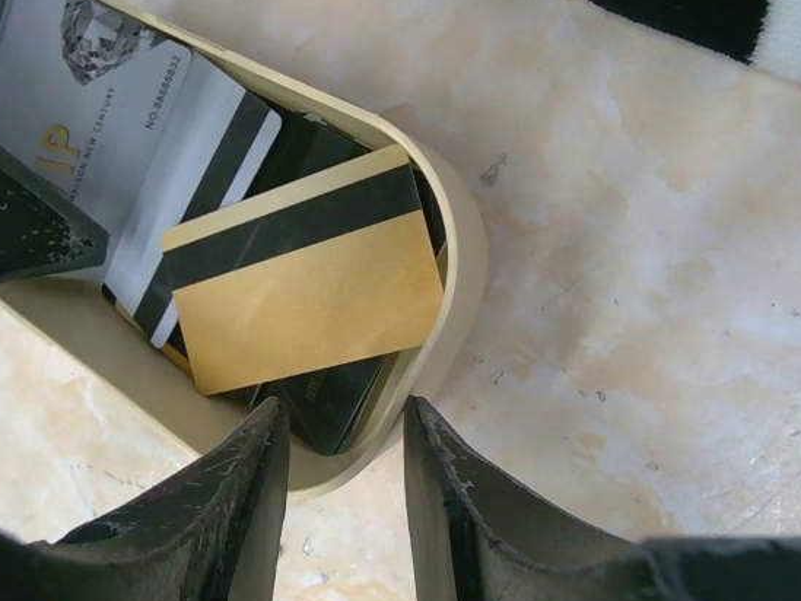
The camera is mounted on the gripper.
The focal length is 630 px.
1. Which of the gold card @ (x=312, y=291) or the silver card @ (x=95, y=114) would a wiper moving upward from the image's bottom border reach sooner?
The gold card
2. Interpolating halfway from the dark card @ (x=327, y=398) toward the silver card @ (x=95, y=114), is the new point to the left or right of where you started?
Left
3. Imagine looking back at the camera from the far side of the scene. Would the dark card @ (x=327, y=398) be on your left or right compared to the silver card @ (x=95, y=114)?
Left
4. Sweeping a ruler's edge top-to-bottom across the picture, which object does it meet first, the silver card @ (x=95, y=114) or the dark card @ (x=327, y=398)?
The silver card
